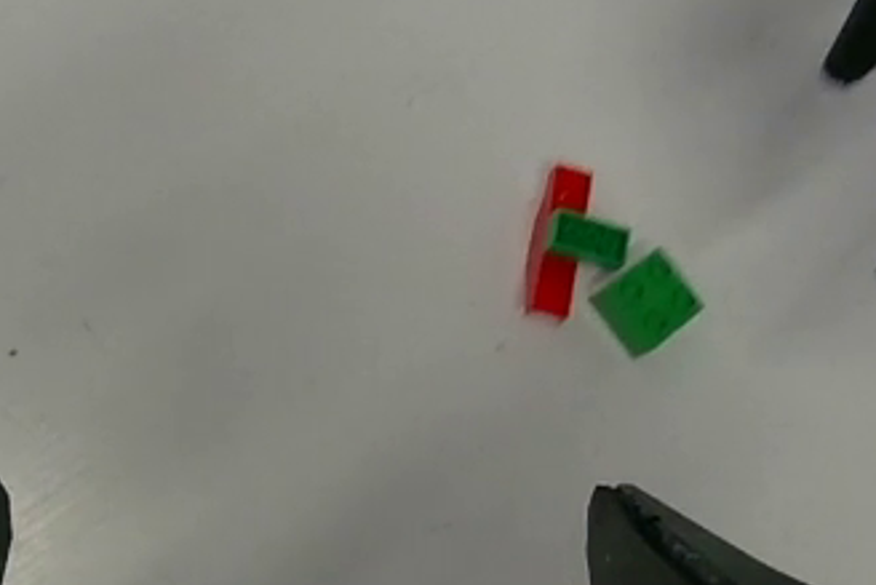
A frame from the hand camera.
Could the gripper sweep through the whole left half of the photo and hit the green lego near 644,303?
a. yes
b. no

b.

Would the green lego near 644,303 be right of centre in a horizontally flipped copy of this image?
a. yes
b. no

b.

